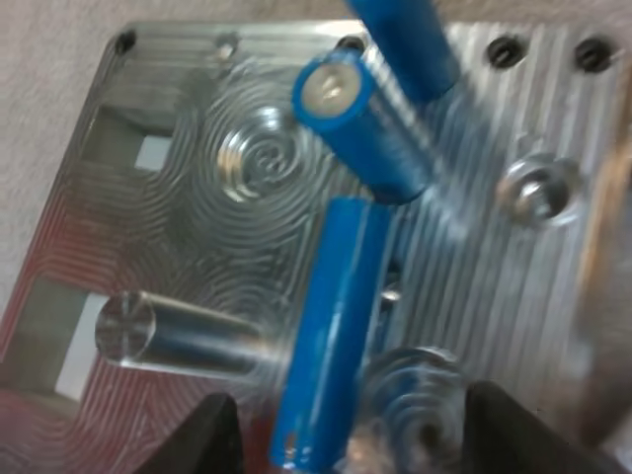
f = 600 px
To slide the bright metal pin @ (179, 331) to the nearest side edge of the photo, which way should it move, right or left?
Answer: left
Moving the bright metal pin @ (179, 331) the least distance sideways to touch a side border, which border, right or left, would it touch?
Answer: left
